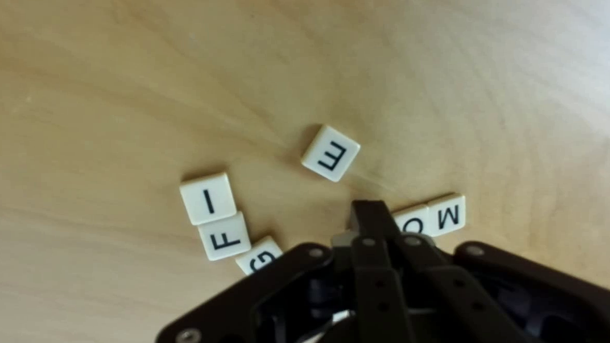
how far between the letter tiles at (222, 235) and the point at (286, 167)
[millimeters]
38 millimetres.
Determine whether the point at (360, 285) is located at a distance greater than 200 millimetres from the camera.
No.
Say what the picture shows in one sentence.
The picture shows white letter tiles on a pale wooden surface, with a black gripper in the foreground.
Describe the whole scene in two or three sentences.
Several white tiles with black letters lie scattered on a light wooden surface. One tile sits by itself near the middle, while others are grouped to the left and right. A black gripper reaches in from the bottom edge and hides part of the view.
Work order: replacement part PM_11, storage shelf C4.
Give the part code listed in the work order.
PM_11
what depth is the letter tiles at (222, 235) at
[millimeters]
155 millimetres.
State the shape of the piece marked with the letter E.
Square with slightly rounded corners
From this vantage point, how far off is the point at (412, 108)? [millimeters]
160 millimetres.
